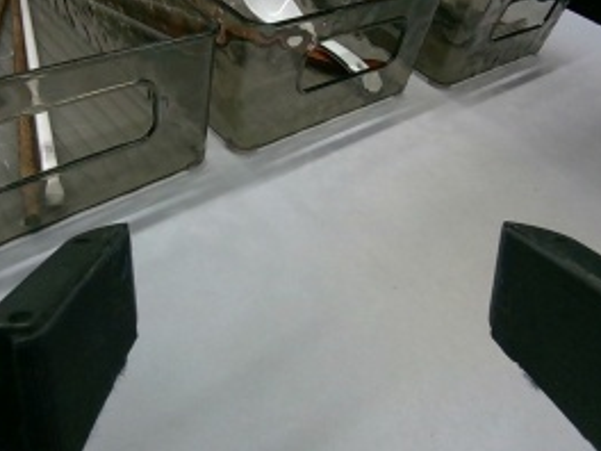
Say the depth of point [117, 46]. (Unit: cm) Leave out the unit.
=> 29.6
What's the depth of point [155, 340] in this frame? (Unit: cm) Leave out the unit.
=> 19.0
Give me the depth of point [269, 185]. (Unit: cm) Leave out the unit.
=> 26.2
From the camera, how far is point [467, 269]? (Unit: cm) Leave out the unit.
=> 24.9
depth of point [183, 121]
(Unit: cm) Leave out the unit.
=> 22.8
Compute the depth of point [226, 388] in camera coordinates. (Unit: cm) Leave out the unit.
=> 18.3
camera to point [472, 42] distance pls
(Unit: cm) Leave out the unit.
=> 34.7
